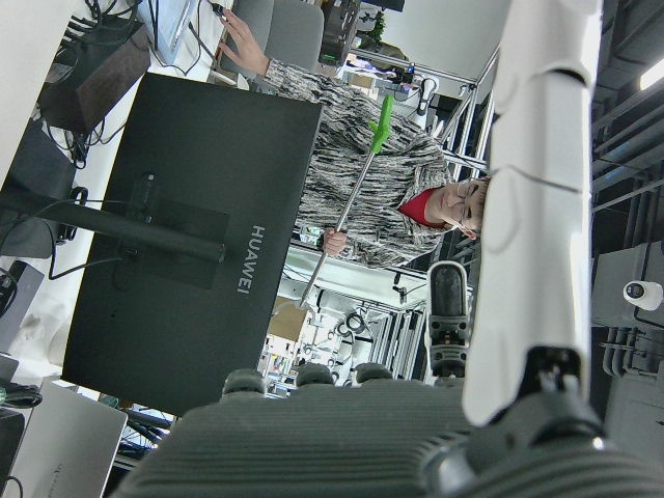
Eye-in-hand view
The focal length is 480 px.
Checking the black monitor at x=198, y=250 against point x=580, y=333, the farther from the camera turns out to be the black monitor at x=198, y=250.
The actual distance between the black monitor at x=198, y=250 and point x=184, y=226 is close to 3.8 inches.
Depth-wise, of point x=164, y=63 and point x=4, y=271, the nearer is point x=4, y=271.
